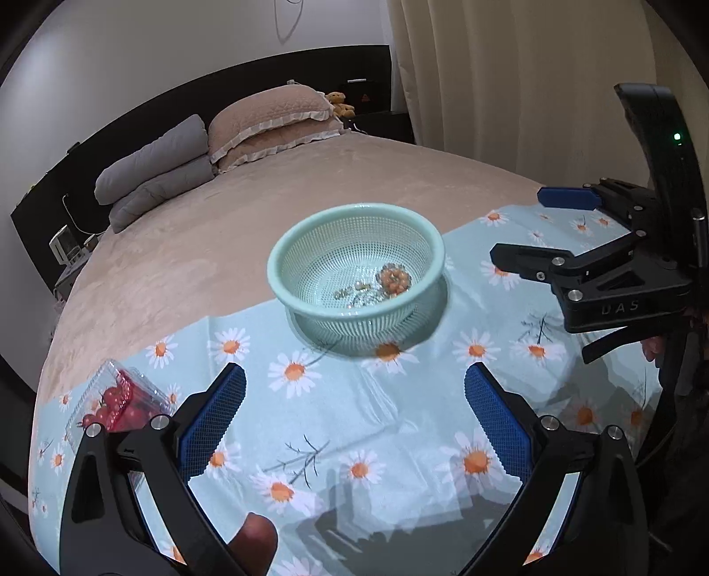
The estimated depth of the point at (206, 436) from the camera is 7 cm.
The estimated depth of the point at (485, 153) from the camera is 118 cm.
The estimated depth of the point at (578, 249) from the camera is 34 cm.
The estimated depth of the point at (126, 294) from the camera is 47 cm.
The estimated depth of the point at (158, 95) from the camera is 96 cm.
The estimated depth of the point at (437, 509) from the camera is 16 cm.
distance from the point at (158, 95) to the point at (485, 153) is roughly 186 cm
